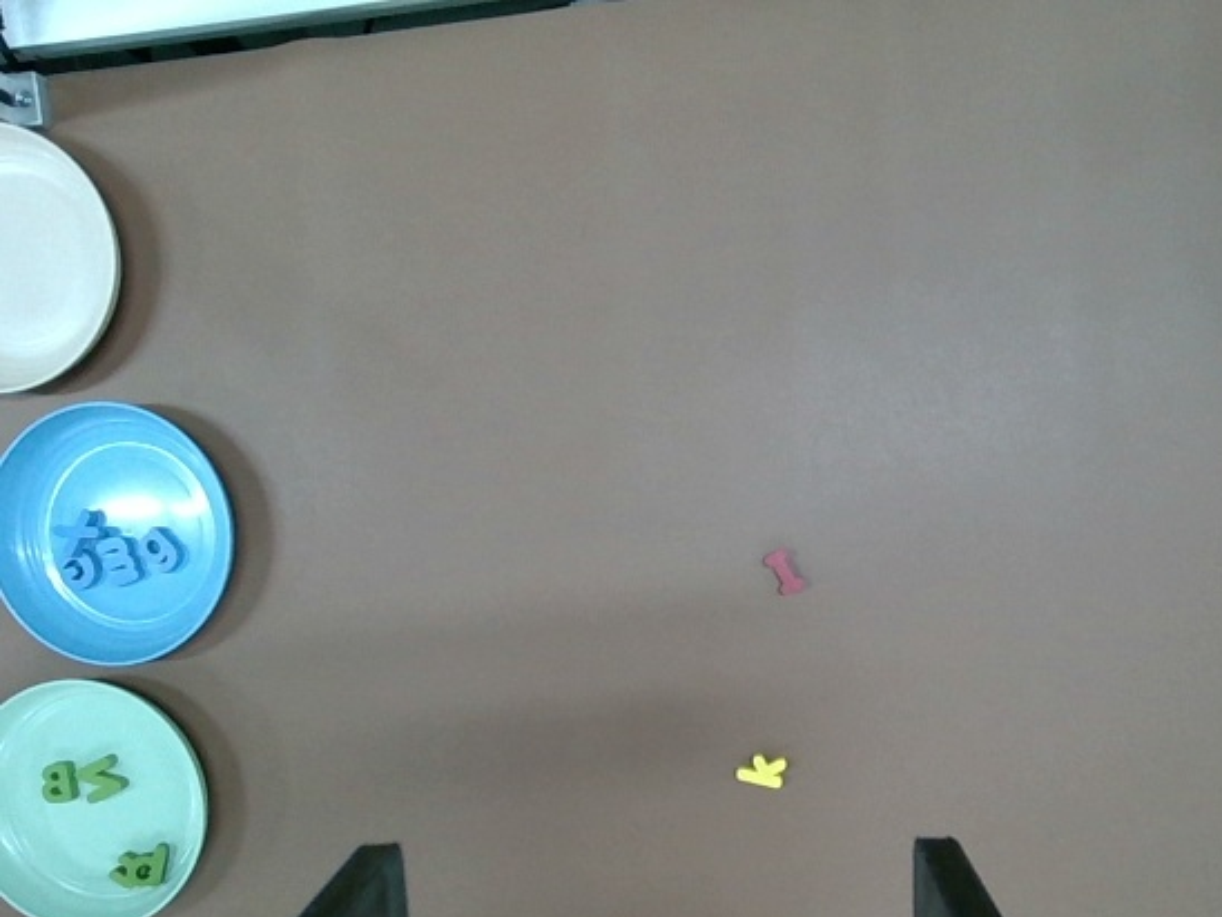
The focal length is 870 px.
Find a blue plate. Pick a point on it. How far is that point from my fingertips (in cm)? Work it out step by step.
Where the fingertips would meet: at (662, 853), depth ≈ 16.4 cm
Blue plate: at (117, 523), depth ≈ 65.7 cm
Ahead = object depth - fingertip depth = 65.7 - 16.4 = 49.3 cm
Right of the fingertips ≈ -45.1 cm
Down from the fingertips ≈ -7.2 cm
Distance = √(ahead² + right² + down²) = √(49.3² + (-45.1)² + (-7.2)²) = 67.2 cm
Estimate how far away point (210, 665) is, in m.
0.665
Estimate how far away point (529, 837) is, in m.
0.650
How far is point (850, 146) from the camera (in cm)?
59.5
